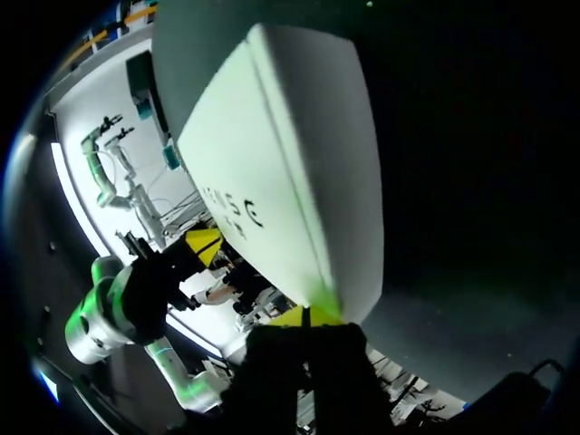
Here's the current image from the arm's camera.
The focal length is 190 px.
### How do the spot at pixel <386, 374> and the spot at pixel <372, 210> compare, which is closer to the camera?
The closer one is the spot at pixel <372, 210>.

### How do the spot at pixel <219, 320> and the spot at pixel <173, 175> compare, which is closer to the camera?
The closer one is the spot at pixel <173, 175>.

### How do the spot at pixel <412, 296> and the spot at pixel <225, 326> compare, which is closer to the camera?
The closer one is the spot at pixel <412, 296>.

### The spot at pixel <189, 210> and the spot at pixel <173, 175>: distance?
Around 1.33 m.

### I want to know how far the spot at pixel <189, 210> is from the camera.
It's 1.59 m away.

### what's the real distance the spot at pixel <219, 320> to the spot at pixel <386, 374>
3.43 m or so.

### Could you tell me how far apart the spot at pixel <372, 210> and the spot at pixel <412, 296> really are?
Approximately 0.06 m.

